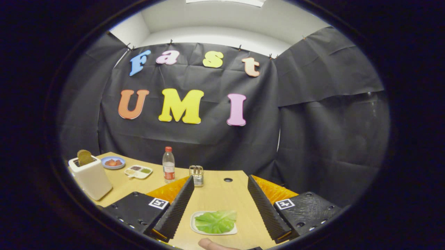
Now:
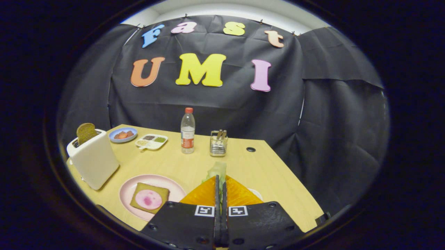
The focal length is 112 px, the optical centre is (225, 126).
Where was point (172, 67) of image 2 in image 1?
[155, 102]
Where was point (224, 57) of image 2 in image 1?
[202, 93]
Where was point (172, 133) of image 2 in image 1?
[156, 165]
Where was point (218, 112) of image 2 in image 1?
[198, 147]
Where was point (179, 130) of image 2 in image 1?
[161, 164]
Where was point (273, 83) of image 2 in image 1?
[248, 116]
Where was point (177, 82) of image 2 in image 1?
[160, 118]
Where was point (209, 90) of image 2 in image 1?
[189, 127]
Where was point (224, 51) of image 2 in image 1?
[202, 86]
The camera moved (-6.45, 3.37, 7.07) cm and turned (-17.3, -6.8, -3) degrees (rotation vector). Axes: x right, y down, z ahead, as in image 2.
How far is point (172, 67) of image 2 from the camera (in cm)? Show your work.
In image 1: (155, 102)
Lens distortion: too large to triangulate
Estimated depth ~ 68.8 cm
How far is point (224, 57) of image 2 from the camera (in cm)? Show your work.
In image 1: (202, 93)
Lens distortion: too large to triangulate
Estimated depth ~ 71.0 cm
